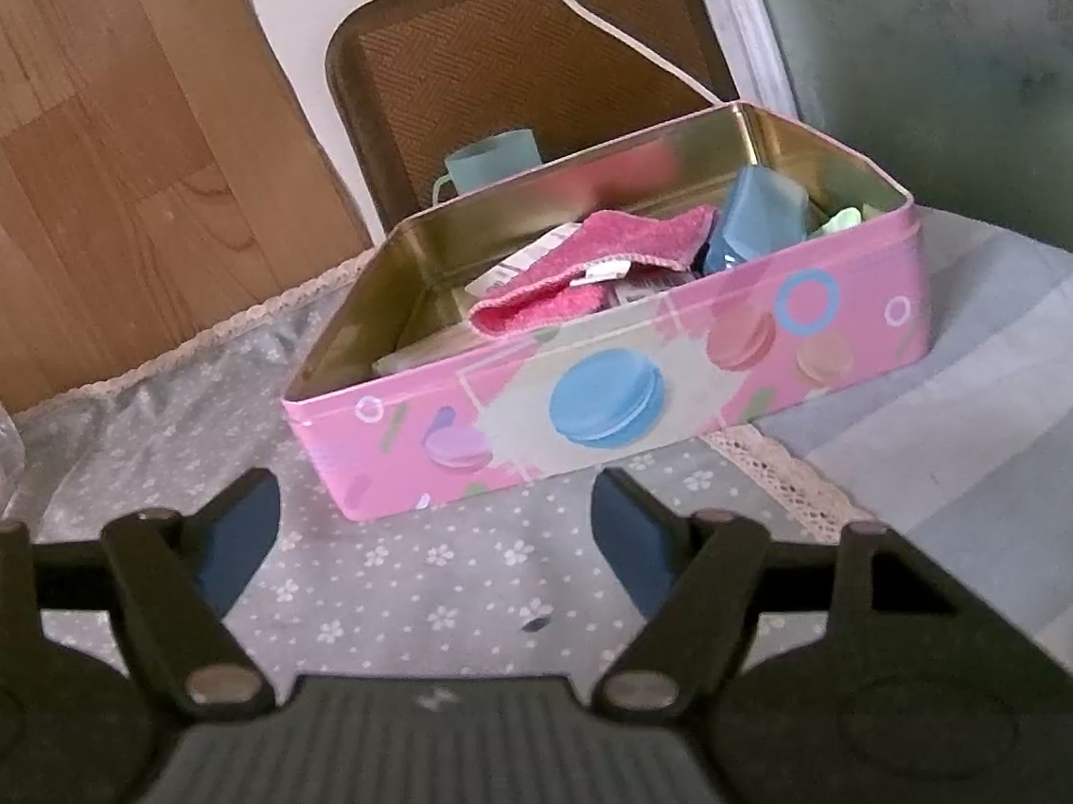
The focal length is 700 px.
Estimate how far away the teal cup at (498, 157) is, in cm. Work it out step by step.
True size ~ 9.0 cm
Edge pixels: (438, 180), (536, 143)
Size in the image = sqrt((536 - 438)**2 + (180 - 143)**2) = 105 px
Distance = focal length * true size / size in the image = 700 * 9.0 / 105 = 60.0 cm
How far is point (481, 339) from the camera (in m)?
0.40
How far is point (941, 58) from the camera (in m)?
0.38
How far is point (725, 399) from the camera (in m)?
0.27
